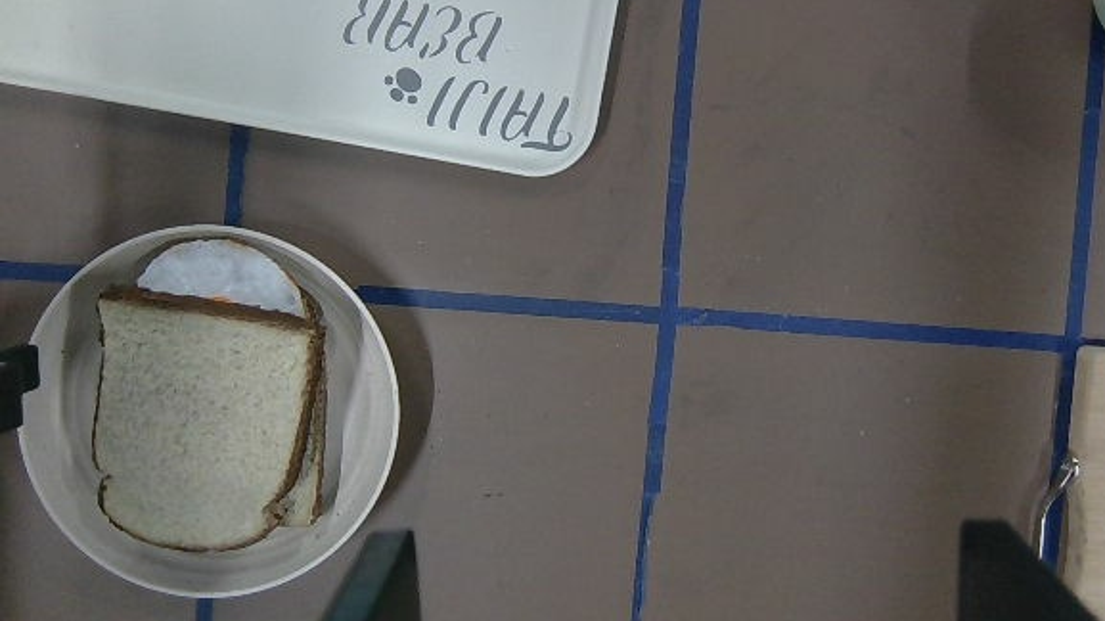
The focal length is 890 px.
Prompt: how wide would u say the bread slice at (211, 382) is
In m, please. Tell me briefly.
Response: About 0.108 meters, judging by the image.

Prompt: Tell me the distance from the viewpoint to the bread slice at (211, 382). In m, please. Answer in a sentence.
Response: It's about 0.454 meters away.

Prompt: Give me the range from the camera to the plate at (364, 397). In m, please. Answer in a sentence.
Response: That's 0.496 meters.

